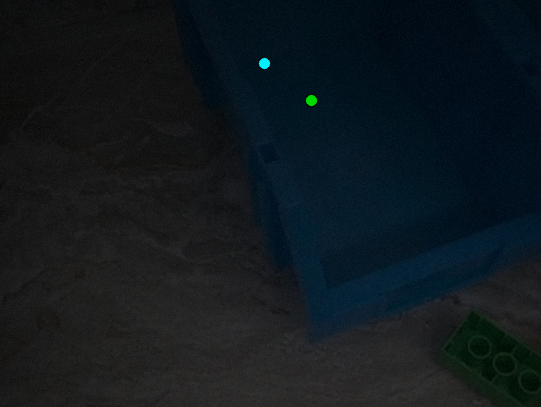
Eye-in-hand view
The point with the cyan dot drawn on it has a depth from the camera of 48.4 cm.
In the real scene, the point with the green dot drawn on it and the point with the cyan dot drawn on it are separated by 4.6 cm, point to point.
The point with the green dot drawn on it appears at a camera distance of 46.8 cm.
